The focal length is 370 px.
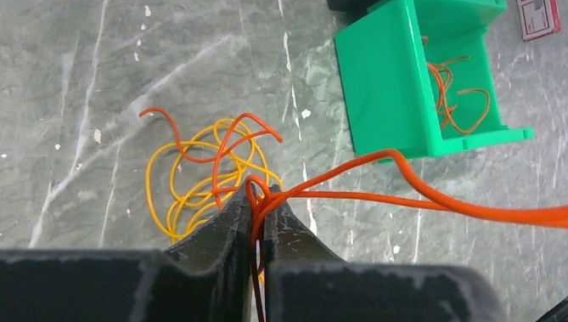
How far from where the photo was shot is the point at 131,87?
20.9cm

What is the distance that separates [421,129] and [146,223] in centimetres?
18.0

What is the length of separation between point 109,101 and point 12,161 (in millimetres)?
55

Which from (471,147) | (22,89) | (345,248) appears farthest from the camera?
(345,248)

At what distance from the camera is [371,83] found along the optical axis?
271 millimetres

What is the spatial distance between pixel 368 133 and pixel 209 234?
0.689ft

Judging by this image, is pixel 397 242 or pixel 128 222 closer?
pixel 128 222

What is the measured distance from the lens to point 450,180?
369 mm

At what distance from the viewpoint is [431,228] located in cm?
34.5

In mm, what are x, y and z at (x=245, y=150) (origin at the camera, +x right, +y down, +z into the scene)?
(-26, -7, 246)

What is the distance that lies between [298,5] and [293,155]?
0.393ft

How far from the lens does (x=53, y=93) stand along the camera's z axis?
0.188m

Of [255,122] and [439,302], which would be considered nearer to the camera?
[439,302]

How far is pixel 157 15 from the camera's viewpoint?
0.727 ft

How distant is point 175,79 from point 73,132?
66 millimetres

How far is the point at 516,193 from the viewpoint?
43.9 centimetres

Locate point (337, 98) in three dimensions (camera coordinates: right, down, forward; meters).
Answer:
(0.043, -0.051, 0.296)

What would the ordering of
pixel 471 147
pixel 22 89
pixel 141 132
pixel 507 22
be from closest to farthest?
pixel 22 89, pixel 141 132, pixel 471 147, pixel 507 22

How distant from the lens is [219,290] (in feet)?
0.166

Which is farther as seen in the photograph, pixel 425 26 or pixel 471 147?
pixel 425 26

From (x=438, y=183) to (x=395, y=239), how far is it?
82mm

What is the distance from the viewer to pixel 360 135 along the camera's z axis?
11.40 inches

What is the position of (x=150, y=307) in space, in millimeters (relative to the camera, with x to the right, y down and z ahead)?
(-12, 13, 34)
